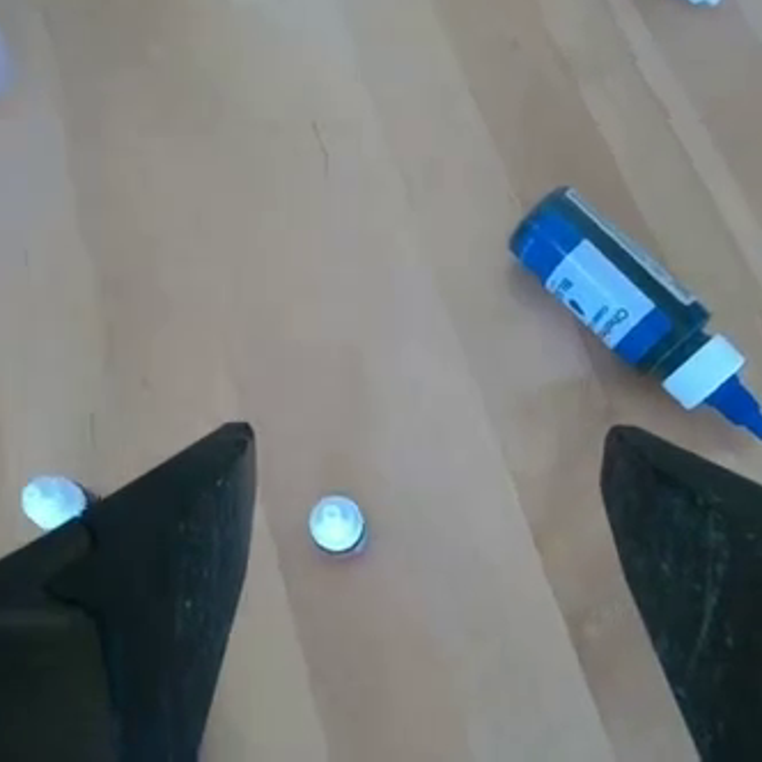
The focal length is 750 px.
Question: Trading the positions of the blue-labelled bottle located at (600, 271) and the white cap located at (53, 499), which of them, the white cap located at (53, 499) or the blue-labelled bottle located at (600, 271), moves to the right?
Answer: The white cap.

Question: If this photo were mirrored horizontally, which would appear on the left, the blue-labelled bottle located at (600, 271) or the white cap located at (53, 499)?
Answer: The blue-labelled bottle.

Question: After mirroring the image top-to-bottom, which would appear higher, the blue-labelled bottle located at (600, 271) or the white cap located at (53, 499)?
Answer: The white cap.

